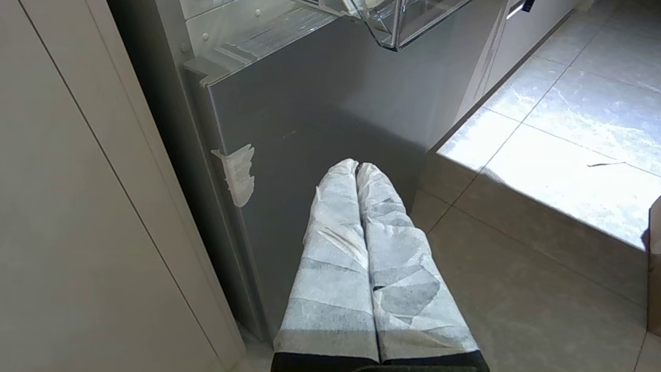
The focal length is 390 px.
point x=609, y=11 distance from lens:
2255 millimetres
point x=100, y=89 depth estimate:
372 millimetres
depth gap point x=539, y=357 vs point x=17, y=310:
563 millimetres
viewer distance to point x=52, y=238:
396 millimetres
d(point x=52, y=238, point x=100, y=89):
164 millimetres
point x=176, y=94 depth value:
427 millimetres
